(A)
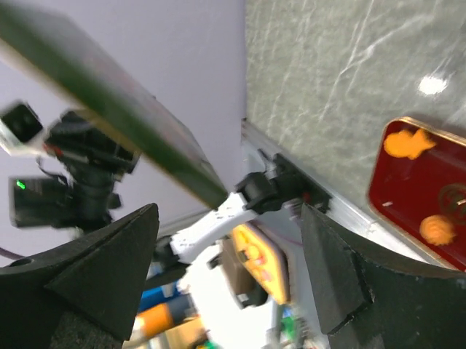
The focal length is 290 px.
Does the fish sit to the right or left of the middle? Right.
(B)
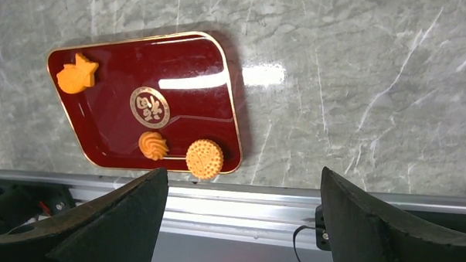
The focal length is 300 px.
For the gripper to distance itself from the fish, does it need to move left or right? Right.
